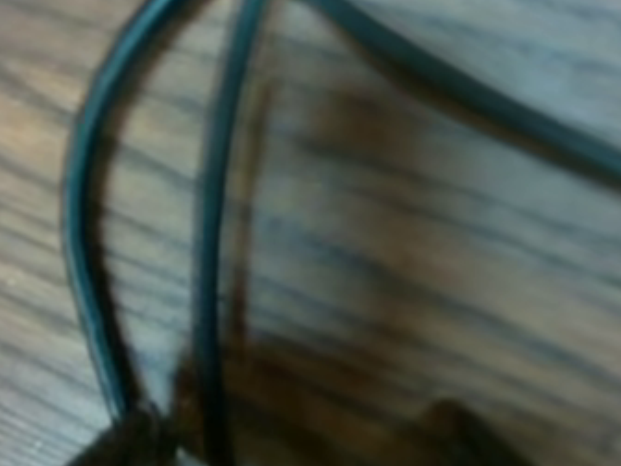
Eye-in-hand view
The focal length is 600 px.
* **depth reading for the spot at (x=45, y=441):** 10.8 cm.
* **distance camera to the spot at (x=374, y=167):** 9.5 cm.
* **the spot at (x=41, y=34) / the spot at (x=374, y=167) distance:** 5.9 cm.
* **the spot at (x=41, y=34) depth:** 9.8 cm.
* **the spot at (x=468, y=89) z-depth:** 9.1 cm.
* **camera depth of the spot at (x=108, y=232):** 10.1 cm.
